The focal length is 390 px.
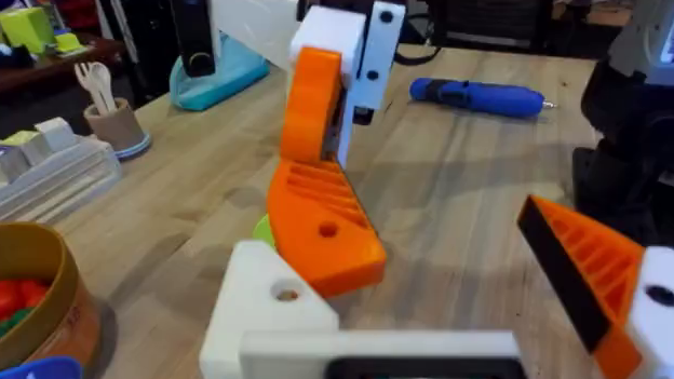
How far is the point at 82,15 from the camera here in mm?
2927

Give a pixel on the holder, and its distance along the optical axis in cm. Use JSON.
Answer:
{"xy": [117, 127], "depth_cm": 54.0}

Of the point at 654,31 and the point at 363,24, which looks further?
the point at 654,31

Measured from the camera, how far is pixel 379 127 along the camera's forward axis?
610 millimetres

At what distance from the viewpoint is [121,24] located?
7.298 ft

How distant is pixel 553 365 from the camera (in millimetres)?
296

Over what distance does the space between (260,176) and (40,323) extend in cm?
30.3

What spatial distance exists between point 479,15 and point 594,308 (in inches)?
68.90

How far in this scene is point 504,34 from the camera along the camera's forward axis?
1.598m

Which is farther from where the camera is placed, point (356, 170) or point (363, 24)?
point (356, 170)

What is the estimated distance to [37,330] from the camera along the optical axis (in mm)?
239

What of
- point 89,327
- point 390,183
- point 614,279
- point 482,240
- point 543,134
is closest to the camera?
point 614,279

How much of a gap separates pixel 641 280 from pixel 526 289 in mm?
263

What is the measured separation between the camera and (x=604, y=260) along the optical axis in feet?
0.426

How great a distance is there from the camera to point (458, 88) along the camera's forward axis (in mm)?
629

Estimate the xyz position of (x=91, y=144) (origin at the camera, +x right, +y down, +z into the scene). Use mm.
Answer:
(-312, -58, 499)

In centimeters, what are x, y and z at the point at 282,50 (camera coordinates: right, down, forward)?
(-3.9, -10.0, 28.3)

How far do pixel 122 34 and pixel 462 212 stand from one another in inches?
97.15
